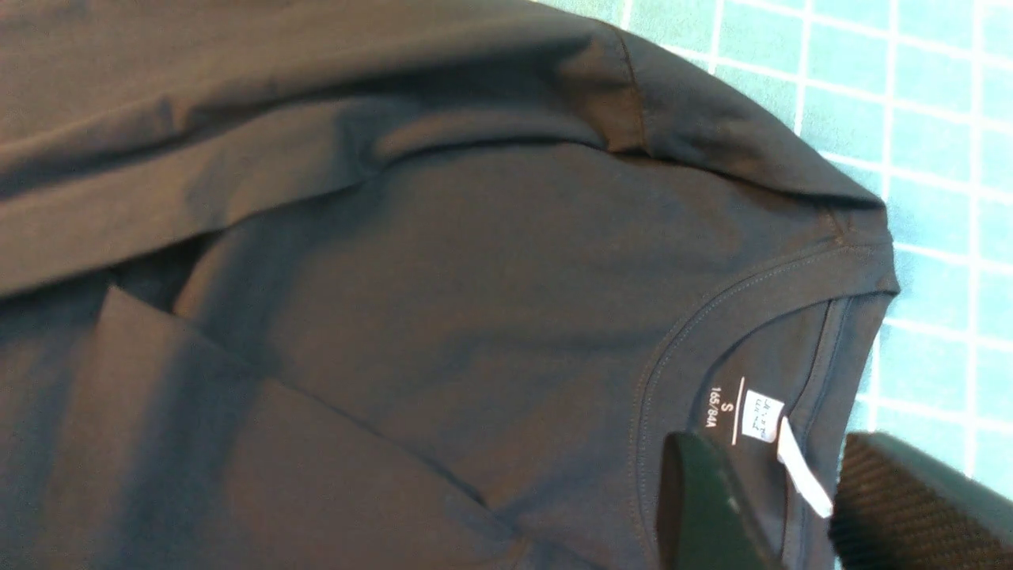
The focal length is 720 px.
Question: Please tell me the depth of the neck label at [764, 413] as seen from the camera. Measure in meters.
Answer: 0.326 m

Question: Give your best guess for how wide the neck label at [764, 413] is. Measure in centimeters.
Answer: 1.7 cm

